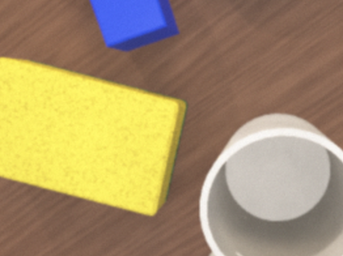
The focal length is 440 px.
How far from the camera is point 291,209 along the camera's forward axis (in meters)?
0.291

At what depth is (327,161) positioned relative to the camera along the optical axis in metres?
0.283

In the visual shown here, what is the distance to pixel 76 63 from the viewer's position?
0.317 m

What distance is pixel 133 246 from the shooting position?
0.322m

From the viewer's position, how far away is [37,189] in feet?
1.090

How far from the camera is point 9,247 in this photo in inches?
13.45
